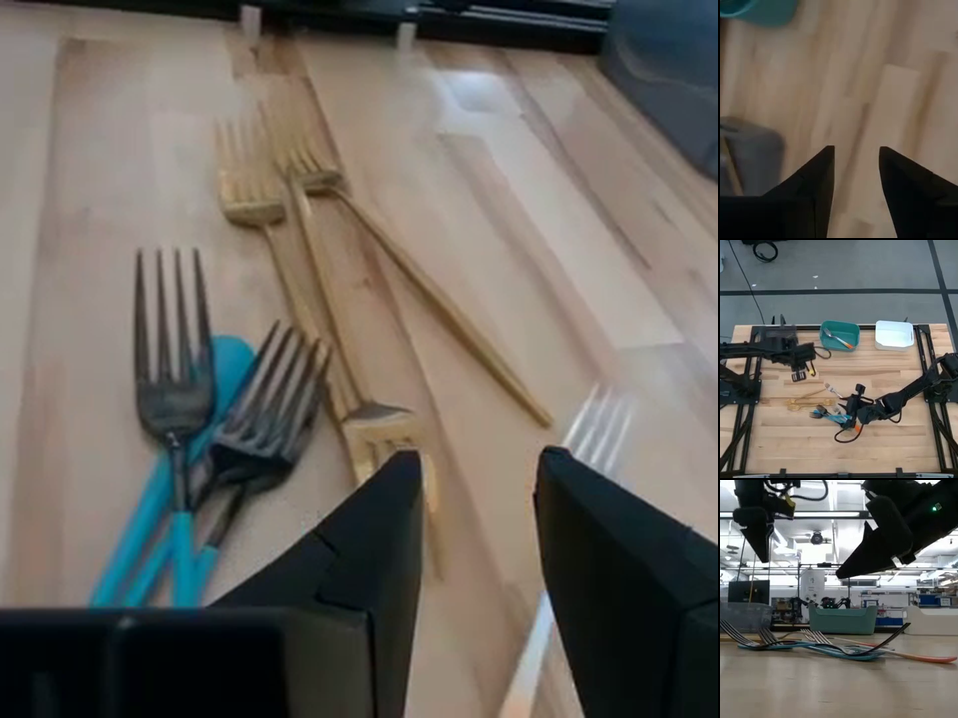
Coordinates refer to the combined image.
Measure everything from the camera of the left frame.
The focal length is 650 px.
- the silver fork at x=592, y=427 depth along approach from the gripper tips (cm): 13.4
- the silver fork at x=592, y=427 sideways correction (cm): right 5.5
